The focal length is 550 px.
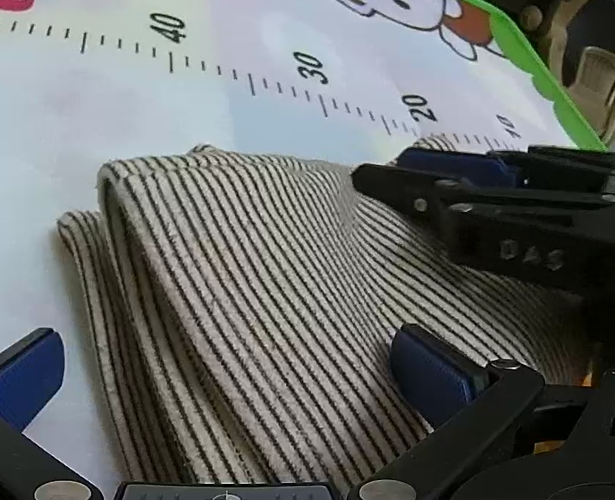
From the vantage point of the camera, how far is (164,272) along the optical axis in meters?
0.131

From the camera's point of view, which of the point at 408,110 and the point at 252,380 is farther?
the point at 408,110

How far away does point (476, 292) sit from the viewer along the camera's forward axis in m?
0.171

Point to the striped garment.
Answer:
[260,275]

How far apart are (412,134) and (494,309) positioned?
8.54 inches

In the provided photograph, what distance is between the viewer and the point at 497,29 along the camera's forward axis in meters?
0.602

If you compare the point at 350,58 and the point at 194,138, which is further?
the point at 350,58

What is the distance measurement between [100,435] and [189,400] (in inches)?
1.74

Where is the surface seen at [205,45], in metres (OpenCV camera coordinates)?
(-0.058, -0.121, 0.305)

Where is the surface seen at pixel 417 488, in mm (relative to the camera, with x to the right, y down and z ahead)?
(15, 32, 68)

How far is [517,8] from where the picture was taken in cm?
87.6

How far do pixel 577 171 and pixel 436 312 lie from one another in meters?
0.098

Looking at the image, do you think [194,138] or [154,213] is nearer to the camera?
[154,213]

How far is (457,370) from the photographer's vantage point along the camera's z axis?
0.364 ft

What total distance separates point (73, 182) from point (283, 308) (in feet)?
0.363

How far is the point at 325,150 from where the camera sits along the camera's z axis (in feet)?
0.978

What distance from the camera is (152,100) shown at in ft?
0.825

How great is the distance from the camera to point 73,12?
0.861 ft
